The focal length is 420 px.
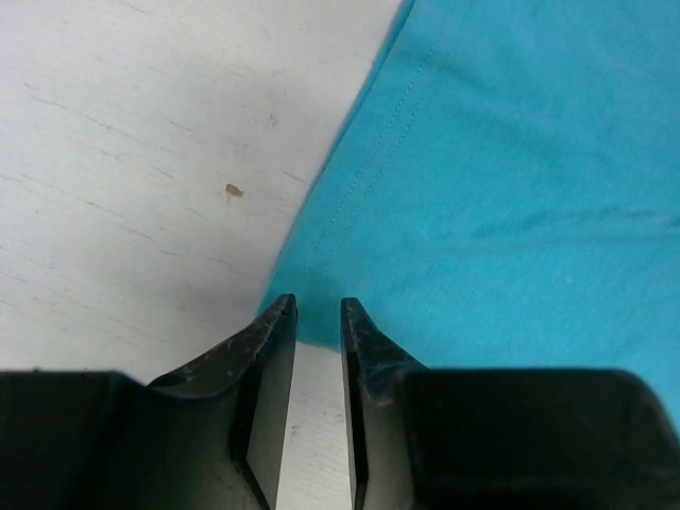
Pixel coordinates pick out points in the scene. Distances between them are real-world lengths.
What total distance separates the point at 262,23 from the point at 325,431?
16.4cm

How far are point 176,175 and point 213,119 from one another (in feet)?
0.085

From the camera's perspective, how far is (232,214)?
0.162 m

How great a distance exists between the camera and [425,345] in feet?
0.559

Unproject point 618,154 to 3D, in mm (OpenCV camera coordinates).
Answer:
(101, -37, 146)

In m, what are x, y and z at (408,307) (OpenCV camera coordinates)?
(0.031, 0.019, 0.167)

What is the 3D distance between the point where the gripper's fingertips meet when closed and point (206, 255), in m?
0.051

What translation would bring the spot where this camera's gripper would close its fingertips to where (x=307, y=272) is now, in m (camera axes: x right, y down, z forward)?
(-0.004, -0.011, 0.016)

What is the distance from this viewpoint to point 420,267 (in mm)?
162

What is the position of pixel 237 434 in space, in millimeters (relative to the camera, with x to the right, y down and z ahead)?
(-16, 30, 72)

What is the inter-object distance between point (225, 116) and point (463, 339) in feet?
0.415

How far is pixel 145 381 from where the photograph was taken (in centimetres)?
18.4

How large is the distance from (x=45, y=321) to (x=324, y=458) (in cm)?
13.7

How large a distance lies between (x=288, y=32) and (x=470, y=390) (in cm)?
14.5

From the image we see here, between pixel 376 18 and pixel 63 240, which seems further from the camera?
pixel 63 240

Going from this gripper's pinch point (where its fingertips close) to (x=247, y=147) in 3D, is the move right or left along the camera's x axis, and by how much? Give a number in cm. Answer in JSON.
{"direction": "left", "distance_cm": 2.6}

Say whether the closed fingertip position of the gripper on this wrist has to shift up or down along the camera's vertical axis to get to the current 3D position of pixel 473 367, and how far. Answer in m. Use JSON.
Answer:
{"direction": "down", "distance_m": 0.029}

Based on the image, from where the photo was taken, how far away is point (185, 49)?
149 mm

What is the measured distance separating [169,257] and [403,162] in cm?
9.9

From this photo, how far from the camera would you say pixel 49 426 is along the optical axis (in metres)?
0.032

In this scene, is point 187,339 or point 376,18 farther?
point 187,339

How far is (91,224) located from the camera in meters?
0.168

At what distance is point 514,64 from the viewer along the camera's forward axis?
0.464 ft

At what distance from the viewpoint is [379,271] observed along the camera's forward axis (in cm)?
16.4

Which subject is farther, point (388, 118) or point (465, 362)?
point (465, 362)
